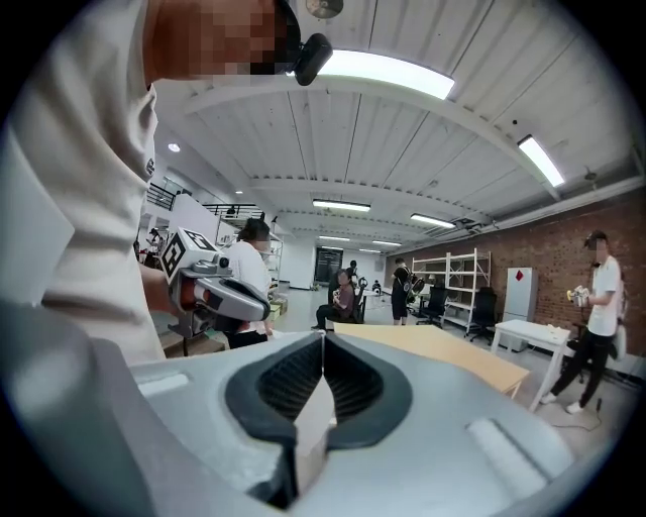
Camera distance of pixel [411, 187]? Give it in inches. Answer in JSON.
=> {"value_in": 103.0}
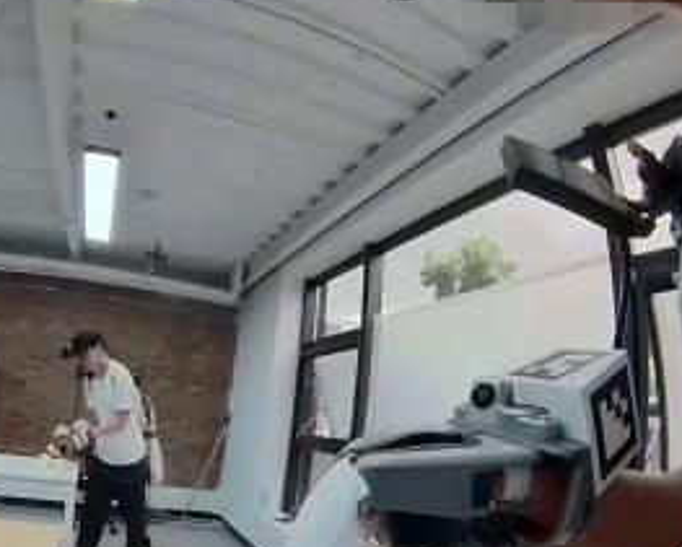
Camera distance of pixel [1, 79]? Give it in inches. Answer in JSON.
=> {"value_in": 69.0}
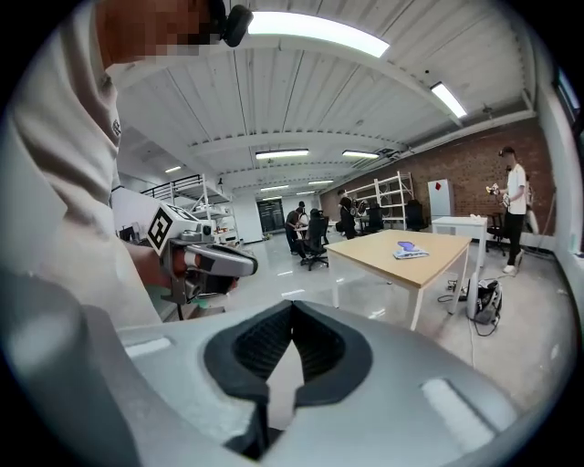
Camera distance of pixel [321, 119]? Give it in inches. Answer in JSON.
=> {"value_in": 88.6}
